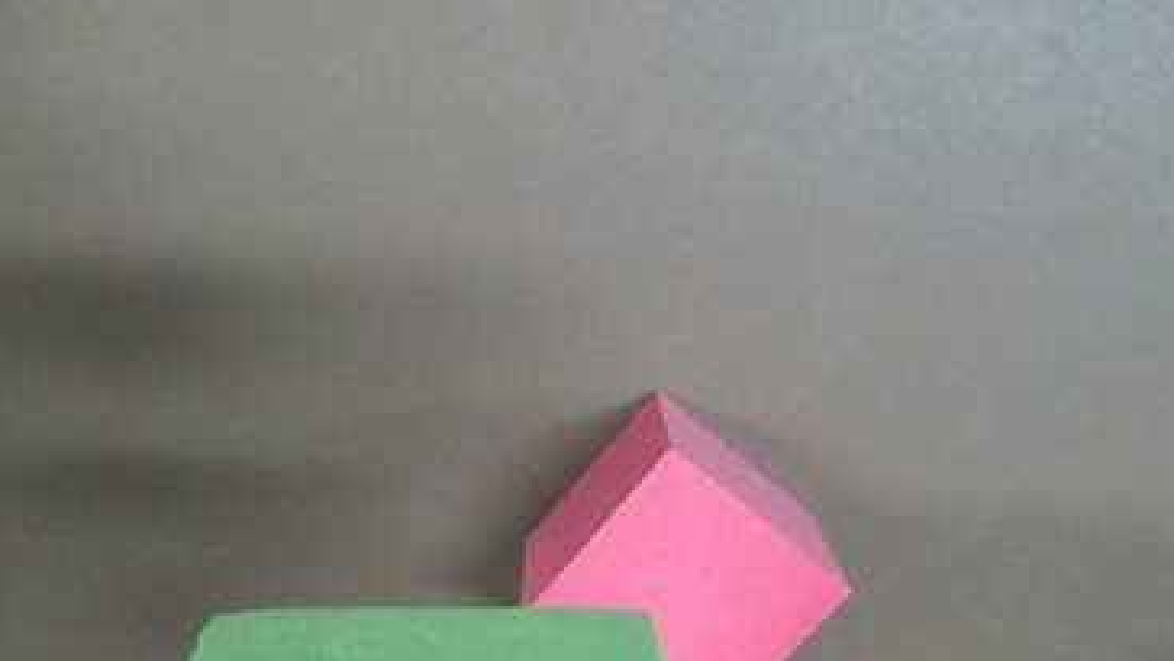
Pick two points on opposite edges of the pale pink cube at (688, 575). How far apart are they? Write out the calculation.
Actual size ≈ 7.2 cm
Endpoints: (581, 481), (784, 660)
Size in the image = √((784 − 581)² + (660 − 481)²) = 271 px
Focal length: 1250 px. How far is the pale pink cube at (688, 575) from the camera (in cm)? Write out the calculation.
Depth = focal length × actual size ÷ size in the image = 1250 × 7.2 ÷ 271 = 33.2 cm
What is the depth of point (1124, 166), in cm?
33.8
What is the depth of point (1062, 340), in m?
0.350
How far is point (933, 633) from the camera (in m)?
0.372
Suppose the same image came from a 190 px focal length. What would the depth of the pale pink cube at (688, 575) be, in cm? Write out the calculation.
Depth = focal length × actual size ÷ size in the image = 190 × 7.2 ÷ 271 = 5.0 cm
